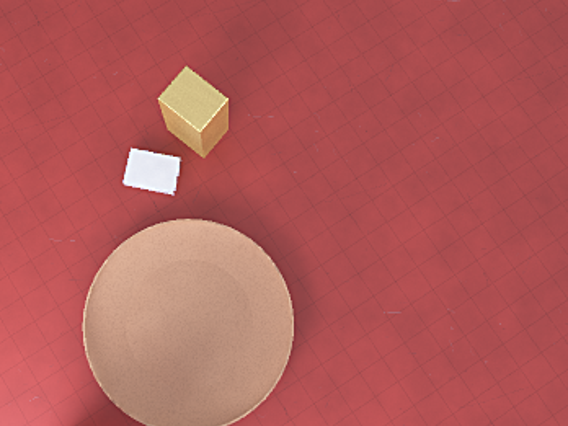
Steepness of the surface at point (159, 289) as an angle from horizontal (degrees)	0
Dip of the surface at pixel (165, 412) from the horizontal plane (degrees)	27
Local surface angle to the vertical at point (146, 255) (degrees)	68
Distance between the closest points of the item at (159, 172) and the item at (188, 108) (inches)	0.7
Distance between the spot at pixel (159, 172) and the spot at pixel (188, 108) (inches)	4.3
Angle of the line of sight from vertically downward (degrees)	10
